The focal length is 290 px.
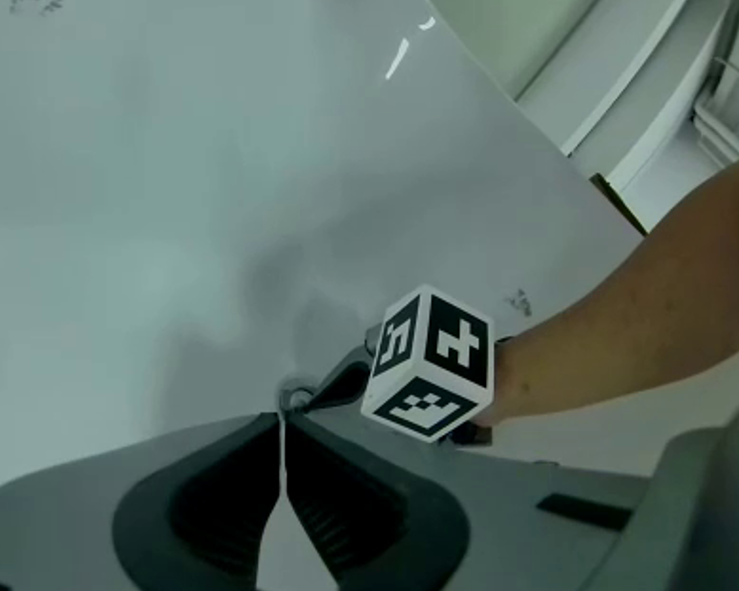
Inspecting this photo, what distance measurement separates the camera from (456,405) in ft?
0.62

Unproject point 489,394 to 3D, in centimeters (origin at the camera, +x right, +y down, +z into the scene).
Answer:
(7.9, 6.3, 18.8)

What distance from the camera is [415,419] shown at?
200 millimetres

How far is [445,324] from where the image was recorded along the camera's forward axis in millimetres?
203

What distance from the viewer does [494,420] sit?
0.763 feet

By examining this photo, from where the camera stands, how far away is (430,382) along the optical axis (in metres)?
0.18

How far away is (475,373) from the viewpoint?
0.19m

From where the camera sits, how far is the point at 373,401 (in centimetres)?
19.1

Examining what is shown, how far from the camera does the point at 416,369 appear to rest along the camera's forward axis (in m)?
0.17

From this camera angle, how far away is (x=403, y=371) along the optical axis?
17.7 centimetres
